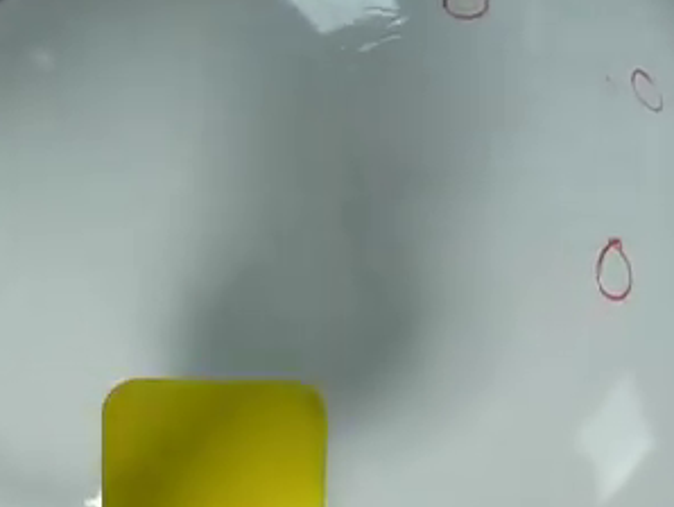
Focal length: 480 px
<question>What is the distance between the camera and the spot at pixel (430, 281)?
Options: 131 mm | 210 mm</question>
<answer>210 mm</answer>
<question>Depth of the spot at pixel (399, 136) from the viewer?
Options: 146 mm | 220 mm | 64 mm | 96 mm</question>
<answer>220 mm</answer>
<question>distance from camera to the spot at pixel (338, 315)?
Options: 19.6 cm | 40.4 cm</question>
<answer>19.6 cm</answer>
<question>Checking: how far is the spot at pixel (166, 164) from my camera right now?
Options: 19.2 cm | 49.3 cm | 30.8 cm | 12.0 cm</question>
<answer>19.2 cm</answer>
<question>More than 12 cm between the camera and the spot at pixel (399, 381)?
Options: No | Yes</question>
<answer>Yes</answer>
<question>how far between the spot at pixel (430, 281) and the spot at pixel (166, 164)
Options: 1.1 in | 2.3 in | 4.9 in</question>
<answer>4.9 in</answer>
